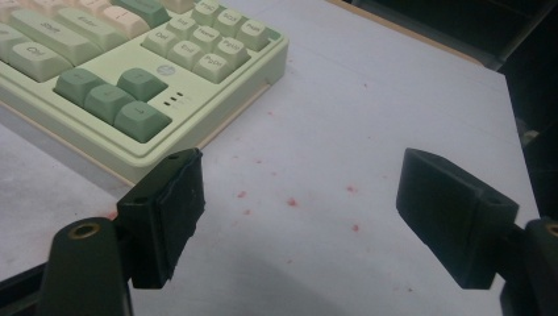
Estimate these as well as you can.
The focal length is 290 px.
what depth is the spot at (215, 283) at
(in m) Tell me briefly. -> Maybe 0.119 m.
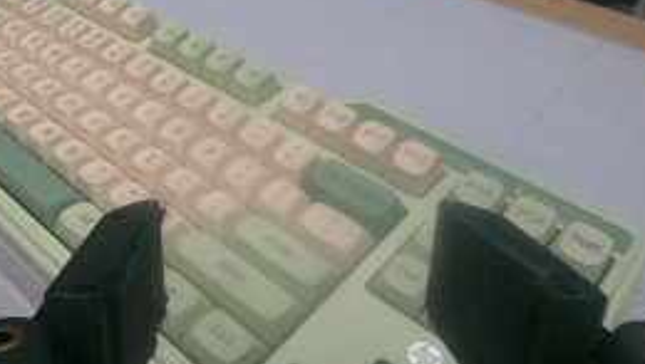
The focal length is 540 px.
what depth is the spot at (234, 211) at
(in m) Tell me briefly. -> Maybe 0.194 m.
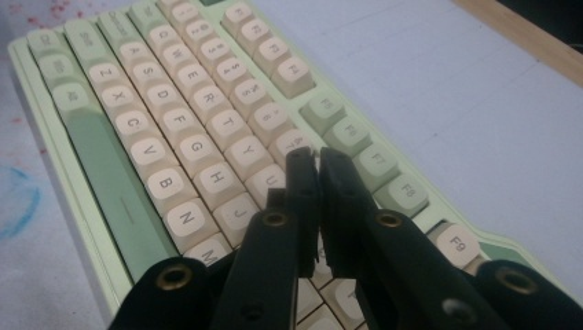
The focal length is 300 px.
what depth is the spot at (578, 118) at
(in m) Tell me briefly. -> Maybe 0.224 m.
